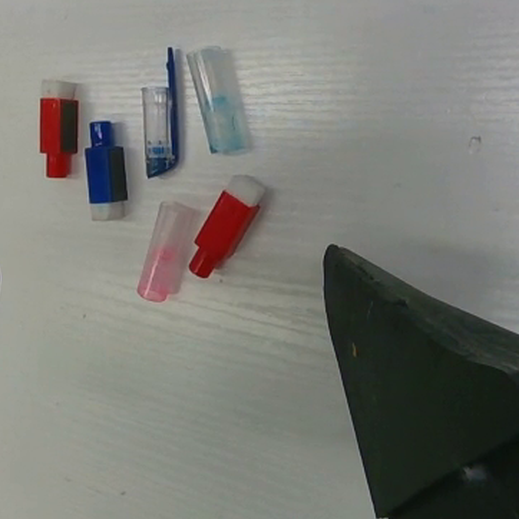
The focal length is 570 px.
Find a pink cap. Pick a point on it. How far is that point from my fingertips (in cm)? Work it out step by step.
Where the fingertips would meet: pixel (157, 263), depth ≈ 14.9 cm
Pink cap: pixel (169, 244), depth ≈ 21.8 cm
Ahead = object depth - fingertip depth = 21.8 - 14.9 = 6.9 cm
Right of the fingertips ≈ 0.2 cm
Down from the fingertips ≈ 0.1 cm
Straight-line distance = sqrt(ahead^2 + right^2 + down^2) = sqrt(6.9^2 + 0.2^2 + 0.1^2) = 6.9 cm
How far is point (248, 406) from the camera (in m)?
0.214
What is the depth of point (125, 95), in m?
0.228
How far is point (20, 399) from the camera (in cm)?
26.7
